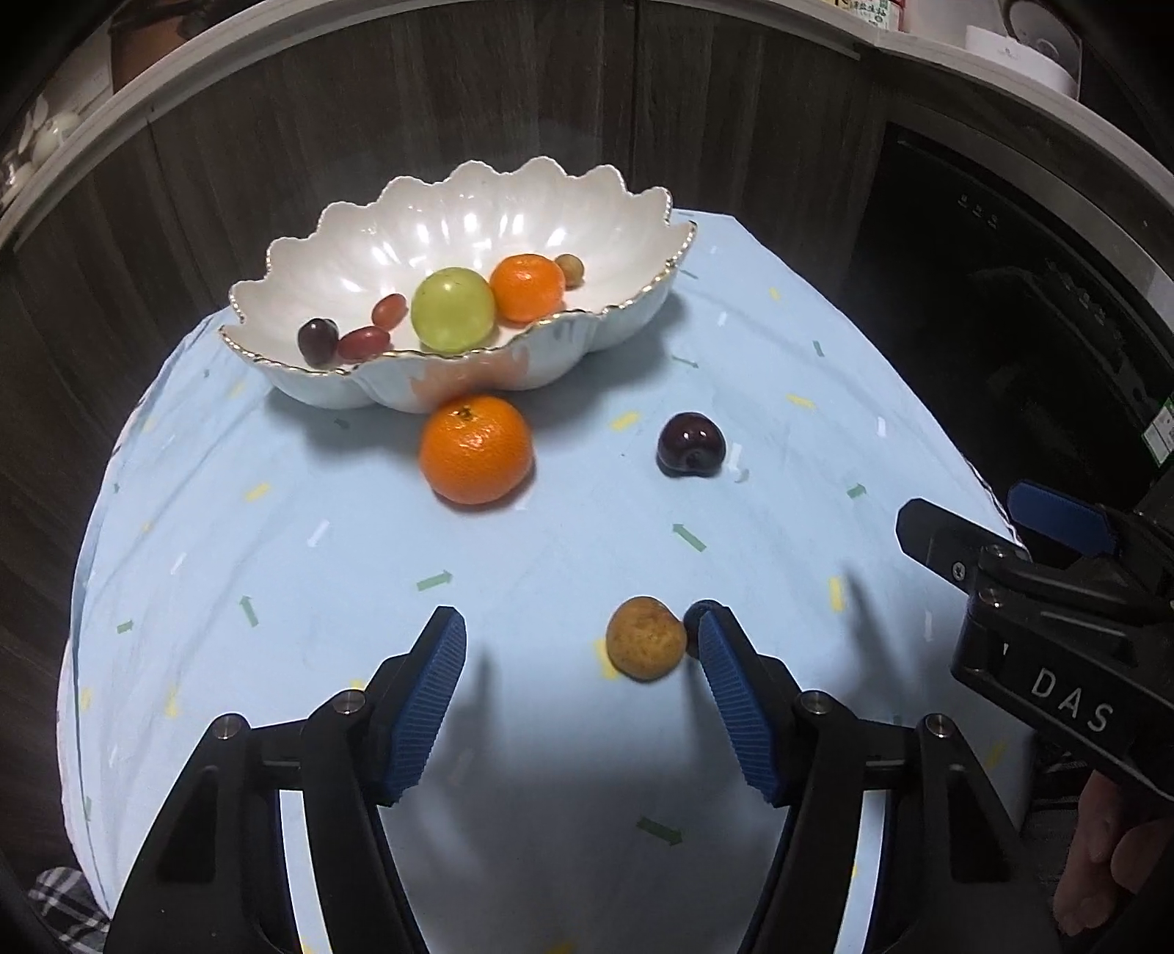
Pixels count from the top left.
Operator: If this image were projected onto a thin screen and watched from in front of the screen, would the brown round fruit at (644, 637) appear to the right or left of the green fruit at (452, 309)?
Robot: Right
Operator: Which side of the dark plum at (690, 445), right or left in the camera view, faces away from the green fruit at (452, 309)?
Robot: Right
Operator: Which direction should the brown round fruit at (644, 637) be pushed, away from the camera or toward the camera, so it ends up the same distance from the lens as the green fruit at (452, 309)?
Robot: Away from the camera
